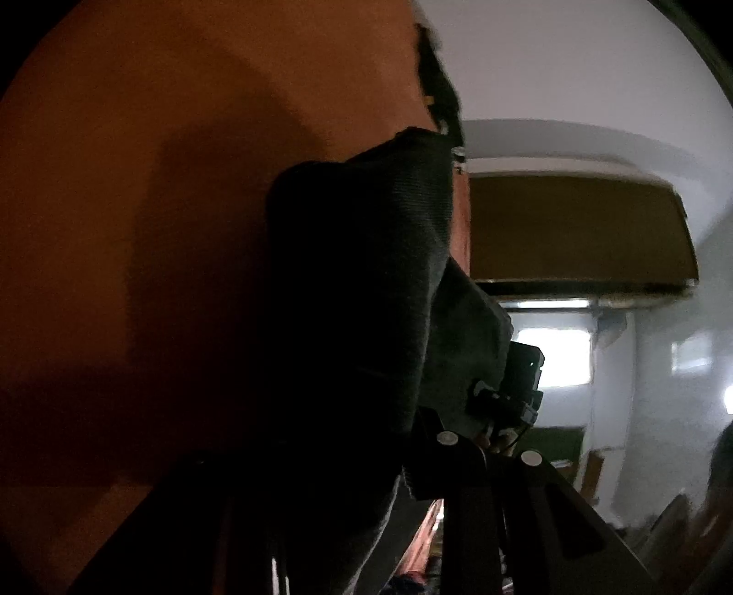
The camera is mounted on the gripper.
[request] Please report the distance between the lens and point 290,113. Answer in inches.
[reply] 4.7 inches
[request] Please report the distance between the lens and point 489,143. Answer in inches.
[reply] 44.6 inches
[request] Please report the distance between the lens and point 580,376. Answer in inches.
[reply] 97.7 inches
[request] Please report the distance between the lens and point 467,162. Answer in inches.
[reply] 50.9 inches
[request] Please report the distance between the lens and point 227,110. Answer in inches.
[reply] 3.4 inches
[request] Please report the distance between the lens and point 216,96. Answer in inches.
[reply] 3.2 inches
